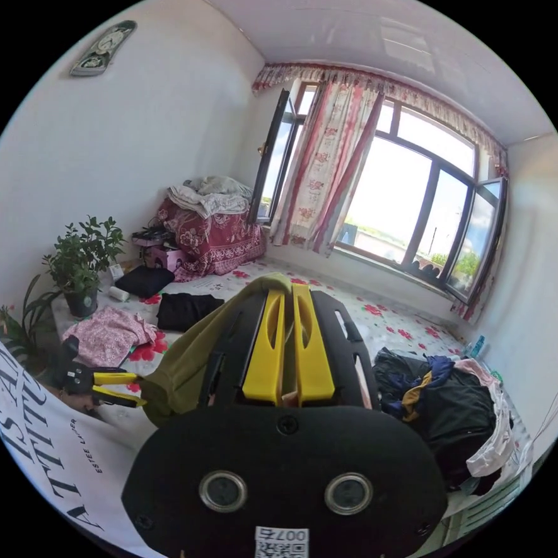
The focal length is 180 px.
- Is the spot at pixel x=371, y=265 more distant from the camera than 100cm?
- Yes
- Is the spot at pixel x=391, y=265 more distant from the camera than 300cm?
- No
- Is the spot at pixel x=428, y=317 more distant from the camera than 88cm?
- Yes
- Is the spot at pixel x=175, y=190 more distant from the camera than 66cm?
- Yes
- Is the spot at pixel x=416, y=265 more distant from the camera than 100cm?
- Yes
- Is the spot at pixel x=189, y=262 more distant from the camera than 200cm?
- No
